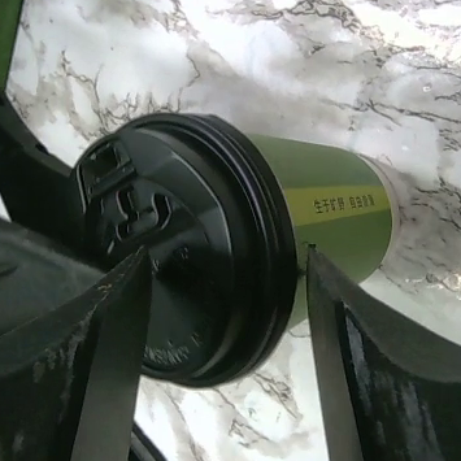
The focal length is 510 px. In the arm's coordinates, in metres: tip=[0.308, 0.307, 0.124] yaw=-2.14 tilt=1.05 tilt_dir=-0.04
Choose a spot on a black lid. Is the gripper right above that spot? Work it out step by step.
Black lid: at (177, 186)
Where the gripper would land: (228, 266)
Error right in the image ≈ -0.009 m
Error up in the image ≈ 0.023 m
Image right, in the arm's axes = (cos(yaw), sin(yaw)) = (cos(-2.14), sin(-2.14)) = (-0.539, -0.842)
Image up, in the arm's axes = (-sin(yaw), cos(yaw)) = (0.842, -0.539)
Move = error right * image right + error up * image up = -0.009 * (-0.539, -0.842) + 0.023 * (0.842, -0.539) = (0.024, -0.005) m
Goal = tip + move = (0.308, 0.307) + (0.024, -0.005) = (0.332, 0.302) m
Length of the move = sqrt(0.024^2 + (-0.005)^2) = 0.025 m
Lined up (within 0.02 m)? 0.025 >= 0.02, so no
